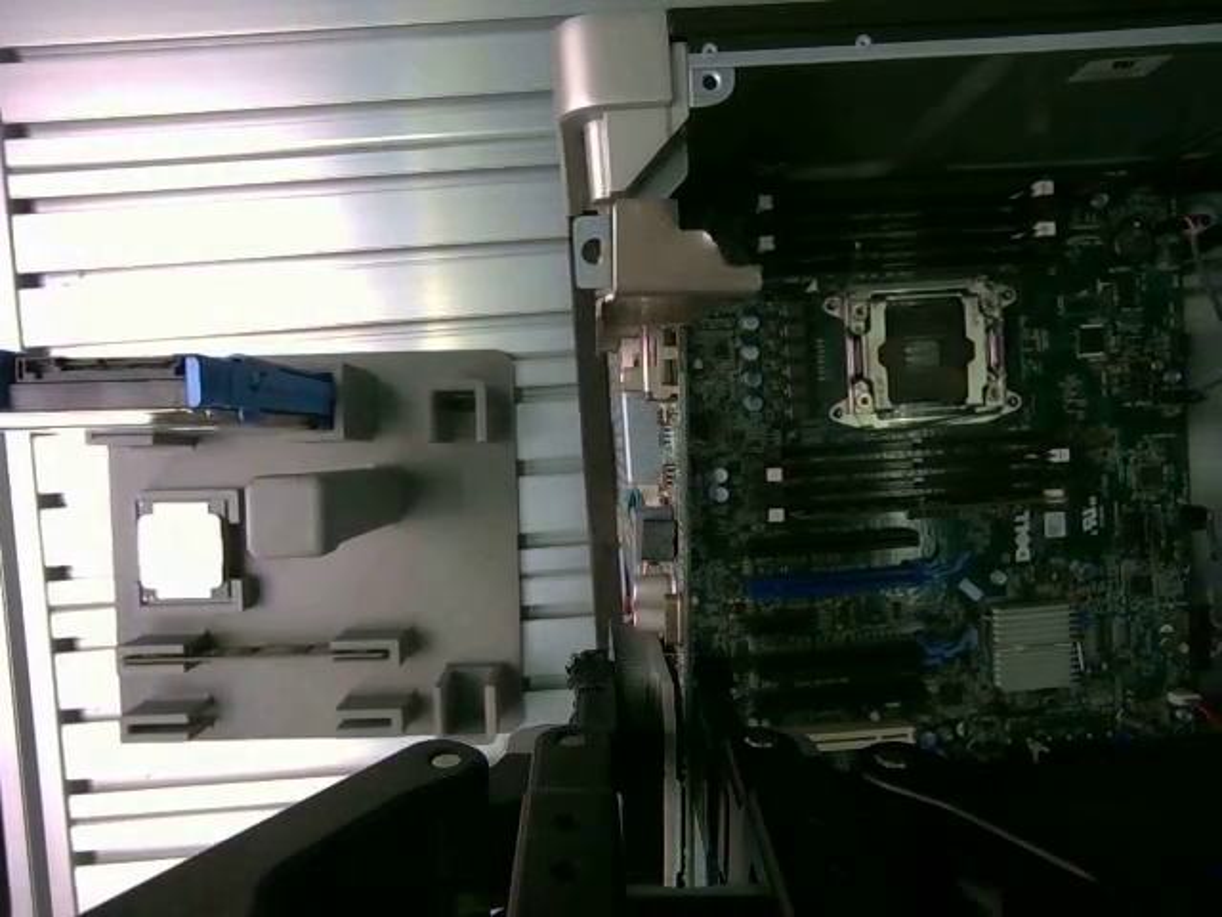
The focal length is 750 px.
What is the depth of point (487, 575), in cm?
40.8
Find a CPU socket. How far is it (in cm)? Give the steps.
Location: (923, 342)
Opposite edges: (846, 358), (1002, 348)
Span in the image = sqrt((1002 - 846)^2 + (358 - 348)^2) = 156 px
True span ≈ 8.3 cm
Depth = focal length * true span / span in the image = 750 * 8.3 / 156 = 39.9 cm
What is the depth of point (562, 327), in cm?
40.7
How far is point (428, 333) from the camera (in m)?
0.408
